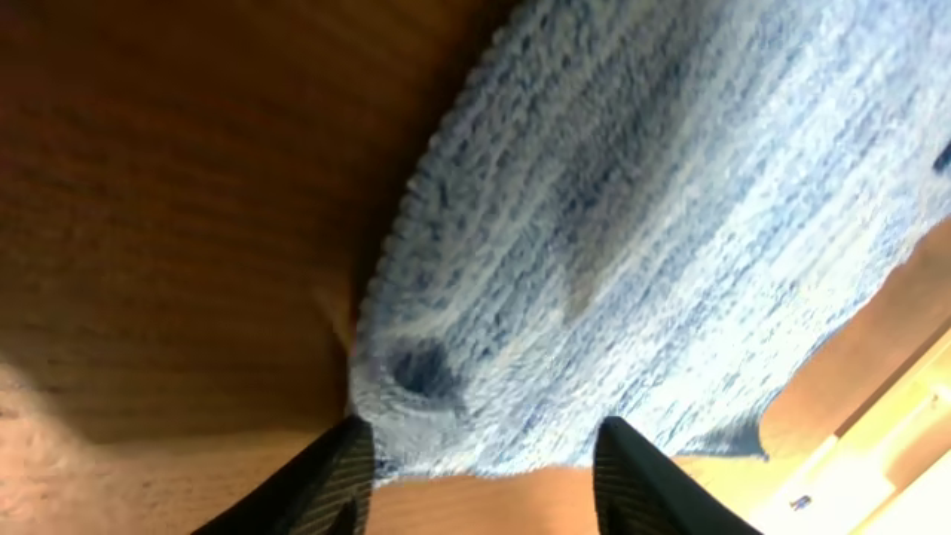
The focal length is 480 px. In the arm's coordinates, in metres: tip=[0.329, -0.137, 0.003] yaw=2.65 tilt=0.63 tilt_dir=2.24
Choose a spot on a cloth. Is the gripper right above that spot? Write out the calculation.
Cloth: pixel (678, 192)
Where the gripper would land: (442, 394)
Gap right in the image ≈ 0.059 m
Gap up in the image ≈ 0.033 m
Image right, in the arm's axes = (cos(yaw), sin(yaw)) = (cos(2.65), sin(2.65)) = (-0.882, 0.472)
Image up, in the arm's axes = (-sin(yaw), cos(yaw)) = (-0.472, -0.882)
Move = gap right × image right + gap up × image up = 0.059 × (-0.882, 0.472) + 0.033 × (-0.472, -0.882) = (-0.068, -0.001) m
New position = tip + move = (0.329, -0.137) + (-0.068, -0.001) = (0.261, -0.138) m
Distance to move = √((-0.068)² + (-0.001)²) = 0.068 m
Lined up (within 0.02 m)? 0.068 ≥ 0.02, so no
